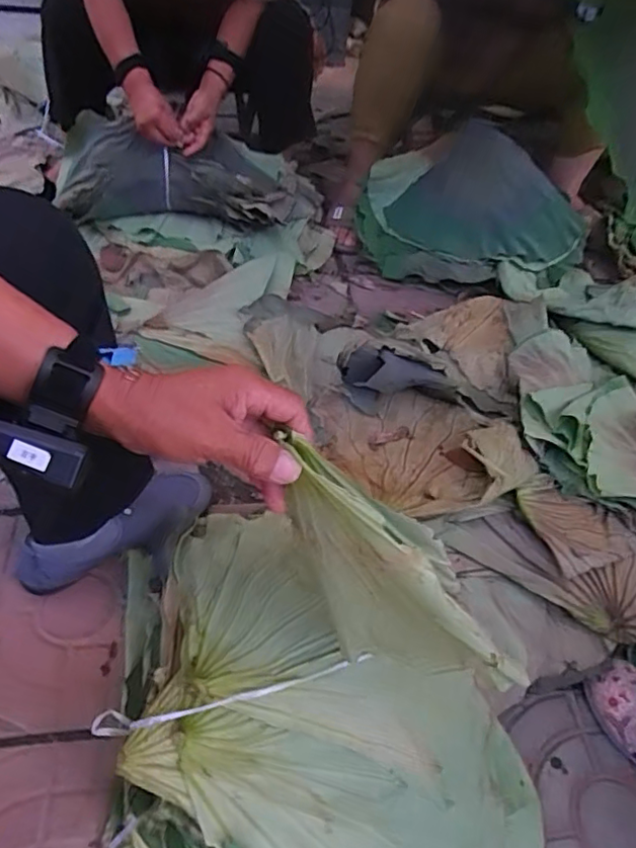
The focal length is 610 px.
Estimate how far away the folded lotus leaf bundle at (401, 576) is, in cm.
48.3
